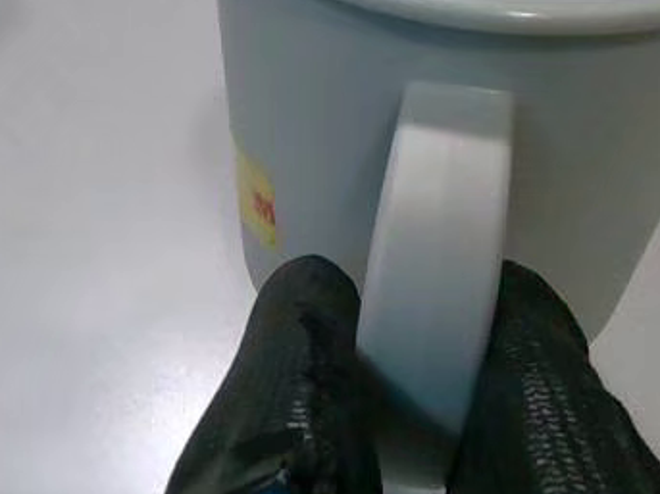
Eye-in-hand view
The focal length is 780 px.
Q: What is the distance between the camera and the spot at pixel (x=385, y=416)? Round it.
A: About 3 inches from the camera.
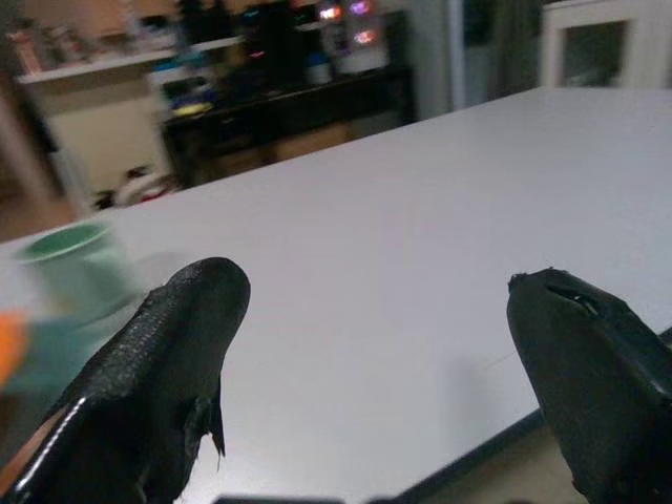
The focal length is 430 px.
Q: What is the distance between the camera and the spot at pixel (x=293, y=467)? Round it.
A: About 9 inches from the camera.
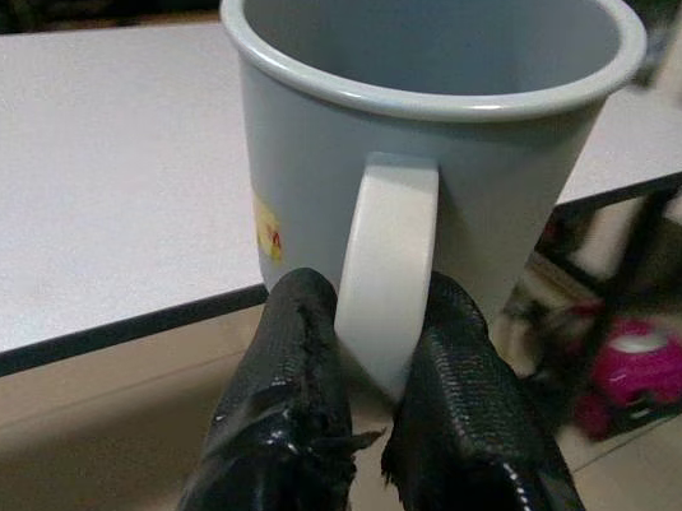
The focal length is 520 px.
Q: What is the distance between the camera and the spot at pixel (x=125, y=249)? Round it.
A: About 12 inches from the camera.
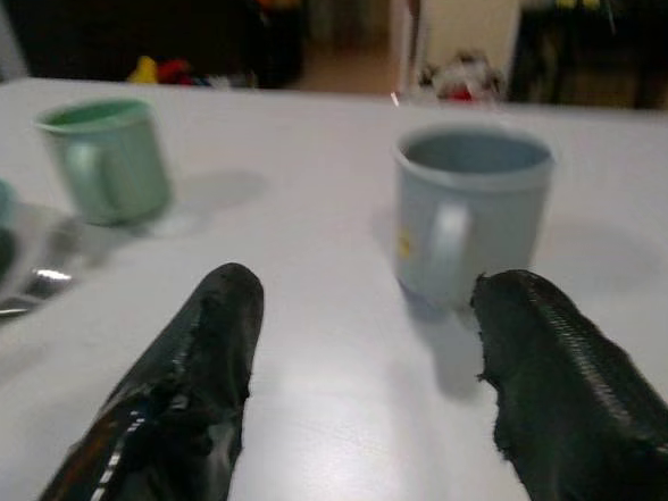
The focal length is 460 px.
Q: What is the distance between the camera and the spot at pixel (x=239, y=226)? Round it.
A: About 13 inches from the camera.
